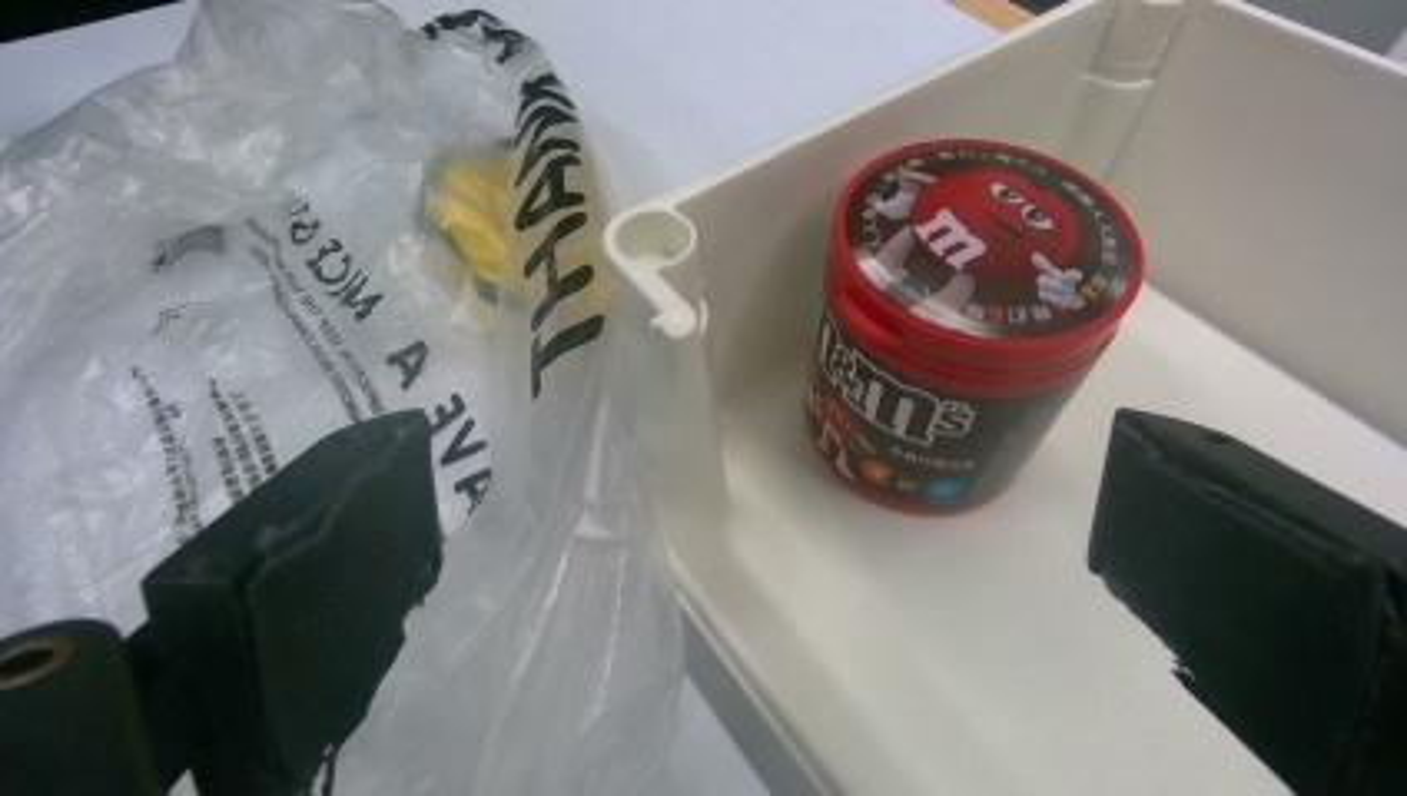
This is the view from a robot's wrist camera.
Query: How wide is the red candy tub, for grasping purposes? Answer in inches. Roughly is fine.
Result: Around 2 inches.
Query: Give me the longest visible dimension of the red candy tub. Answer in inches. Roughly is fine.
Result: Around 4 inches.
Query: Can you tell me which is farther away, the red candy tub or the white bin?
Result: The white bin.
